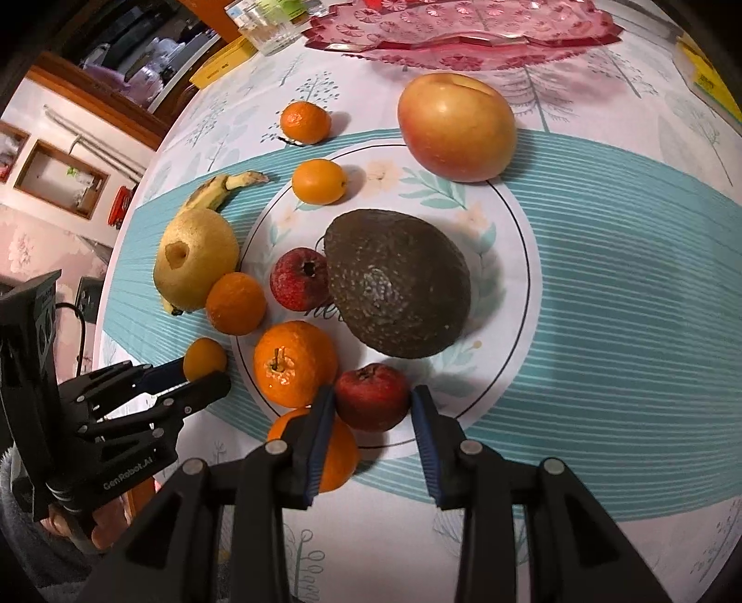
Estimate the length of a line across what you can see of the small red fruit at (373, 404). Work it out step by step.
Real size ≈ 2.9 cm
Edge pixels: (370, 363), (376, 432)
Size in the image = √((376 - 370)² + (432 - 363)²) = 69 px
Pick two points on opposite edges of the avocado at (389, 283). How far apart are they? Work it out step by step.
Real size ≈ 5.5 cm
Edge pixels: (330, 291), (469, 274)
Size in the image = √((469 - 330)² + (291 - 274)²) = 140 px
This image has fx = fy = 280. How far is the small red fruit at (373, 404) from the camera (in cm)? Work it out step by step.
Depth = focal length × real size / size in the image = 280 × 2.9 / 69 = 11.8 cm
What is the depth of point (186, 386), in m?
0.15
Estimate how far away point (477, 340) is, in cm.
13.1
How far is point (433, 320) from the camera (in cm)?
9.7
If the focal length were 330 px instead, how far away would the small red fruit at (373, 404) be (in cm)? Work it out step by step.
Depth = focal length × real size / size in the image = 330 × 2.9 / 69 = 13.9 cm
